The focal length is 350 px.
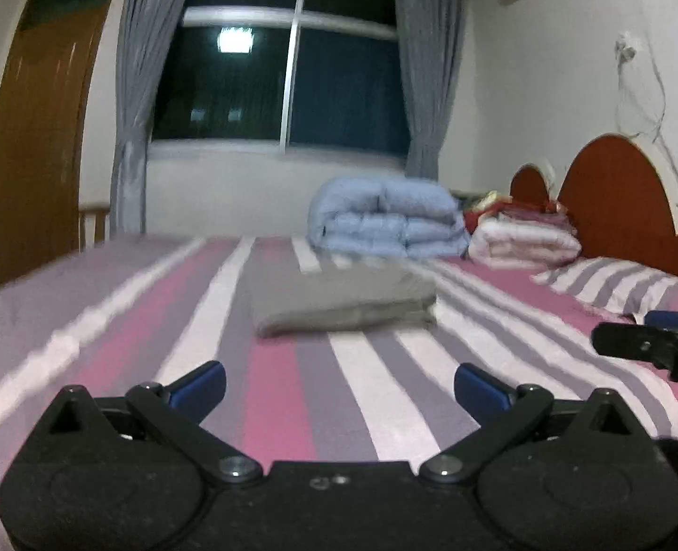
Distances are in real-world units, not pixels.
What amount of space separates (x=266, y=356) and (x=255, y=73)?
1830 mm

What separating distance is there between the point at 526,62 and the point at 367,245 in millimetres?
1469

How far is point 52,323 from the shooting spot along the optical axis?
403mm

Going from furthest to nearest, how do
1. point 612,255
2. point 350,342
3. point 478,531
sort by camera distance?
1. point 612,255
2. point 350,342
3. point 478,531

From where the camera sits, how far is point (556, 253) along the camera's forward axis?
3.737ft

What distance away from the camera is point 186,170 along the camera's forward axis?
166.3 cm

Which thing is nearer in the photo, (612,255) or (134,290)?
(134,290)

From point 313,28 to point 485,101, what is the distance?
1134 mm

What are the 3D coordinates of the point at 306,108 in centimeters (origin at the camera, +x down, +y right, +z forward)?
(-93.5, -18.6, 180.7)

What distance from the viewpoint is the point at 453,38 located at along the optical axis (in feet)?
5.837

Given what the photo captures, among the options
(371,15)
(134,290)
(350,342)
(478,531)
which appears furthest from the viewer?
(371,15)

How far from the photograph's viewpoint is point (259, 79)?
1708 mm

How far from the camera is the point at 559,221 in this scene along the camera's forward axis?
116.2 cm

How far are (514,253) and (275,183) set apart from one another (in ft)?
4.047

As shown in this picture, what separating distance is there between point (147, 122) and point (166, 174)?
30.5 centimetres

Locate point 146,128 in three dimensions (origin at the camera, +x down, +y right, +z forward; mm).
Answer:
(-769, -998, 1512)

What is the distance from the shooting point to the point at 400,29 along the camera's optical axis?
1727 millimetres

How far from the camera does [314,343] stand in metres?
0.433

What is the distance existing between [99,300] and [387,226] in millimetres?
824

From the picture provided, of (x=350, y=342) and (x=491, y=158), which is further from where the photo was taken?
(x=491, y=158)

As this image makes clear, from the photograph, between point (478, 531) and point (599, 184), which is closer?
point (478, 531)

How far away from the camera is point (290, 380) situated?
0.339 m

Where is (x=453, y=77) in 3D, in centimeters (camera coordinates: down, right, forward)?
(-122.4, 70.3, 183.5)
